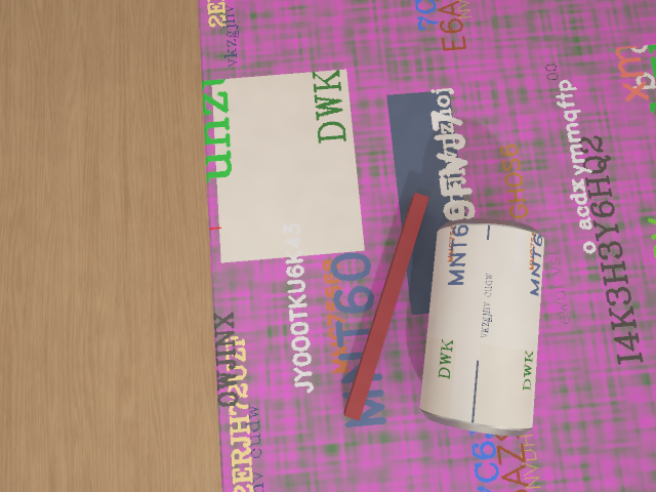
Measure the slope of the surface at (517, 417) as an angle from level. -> 27 deg.
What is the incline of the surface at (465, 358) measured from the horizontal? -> 29 deg.
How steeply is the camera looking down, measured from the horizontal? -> 80 deg.
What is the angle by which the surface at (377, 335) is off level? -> 1 deg.
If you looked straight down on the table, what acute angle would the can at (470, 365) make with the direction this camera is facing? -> 7 deg.
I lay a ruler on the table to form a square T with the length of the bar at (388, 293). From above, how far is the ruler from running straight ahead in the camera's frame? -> 71 deg.
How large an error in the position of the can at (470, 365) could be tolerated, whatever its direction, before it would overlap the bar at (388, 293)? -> 1.4 cm.
